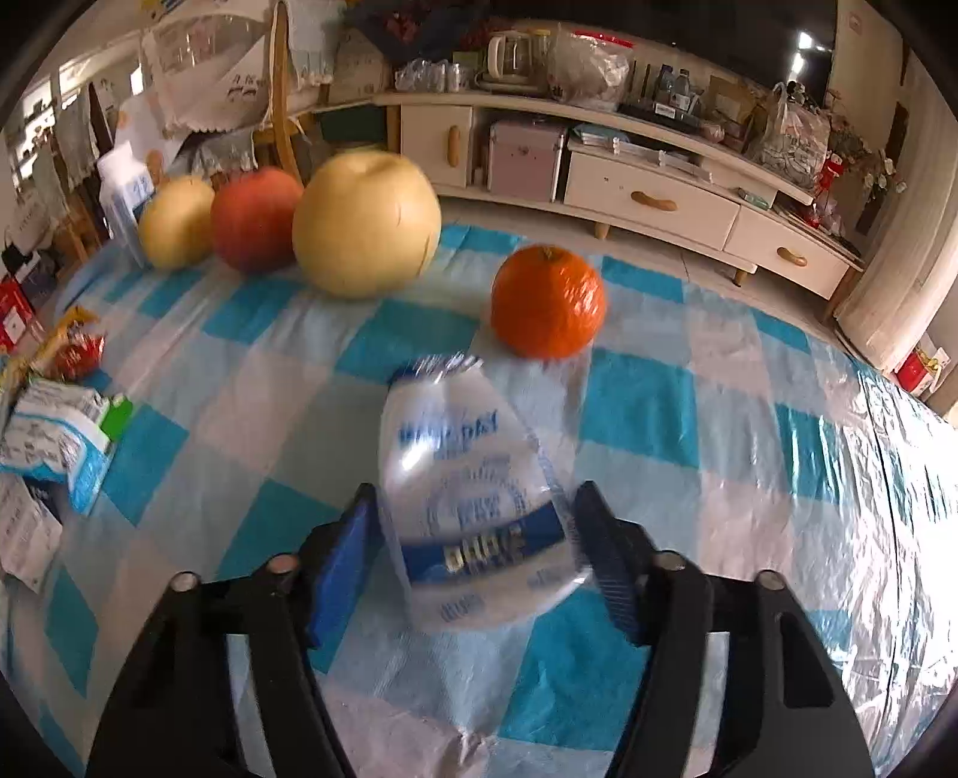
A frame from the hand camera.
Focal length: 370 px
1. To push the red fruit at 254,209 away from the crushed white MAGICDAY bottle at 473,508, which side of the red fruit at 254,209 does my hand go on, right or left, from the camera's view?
right
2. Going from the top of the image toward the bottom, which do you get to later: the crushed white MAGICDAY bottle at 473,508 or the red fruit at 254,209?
the crushed white MAGICDAY bottle
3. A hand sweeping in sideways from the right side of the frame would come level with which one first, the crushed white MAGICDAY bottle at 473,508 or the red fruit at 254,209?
the crushed white MAGICDAY bottle
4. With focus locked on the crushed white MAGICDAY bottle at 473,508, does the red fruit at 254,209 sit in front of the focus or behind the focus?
behind the focus
